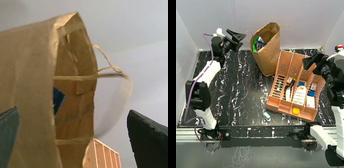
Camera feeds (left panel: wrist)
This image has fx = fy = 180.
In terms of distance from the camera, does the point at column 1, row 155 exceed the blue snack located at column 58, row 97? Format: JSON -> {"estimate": false}
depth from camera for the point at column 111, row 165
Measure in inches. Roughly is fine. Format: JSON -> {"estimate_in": 20}
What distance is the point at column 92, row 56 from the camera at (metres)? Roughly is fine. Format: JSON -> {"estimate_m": 0.40}
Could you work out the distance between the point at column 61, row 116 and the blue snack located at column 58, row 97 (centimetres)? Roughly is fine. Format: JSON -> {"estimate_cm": 13}
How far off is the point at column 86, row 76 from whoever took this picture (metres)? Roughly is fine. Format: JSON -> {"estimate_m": 0.38}
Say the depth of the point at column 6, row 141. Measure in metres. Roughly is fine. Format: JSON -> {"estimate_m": 0.12}
